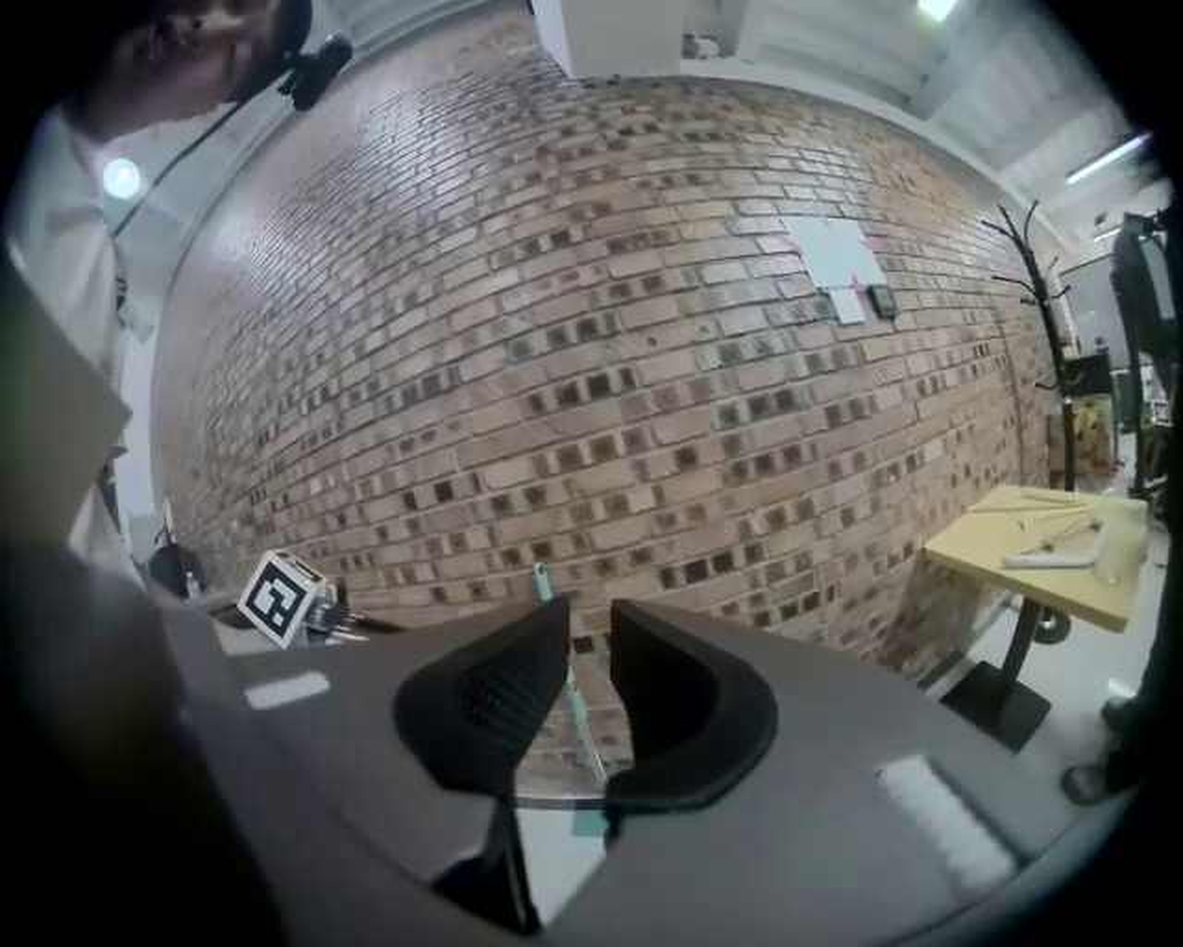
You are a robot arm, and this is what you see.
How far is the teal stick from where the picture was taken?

22.3 inches

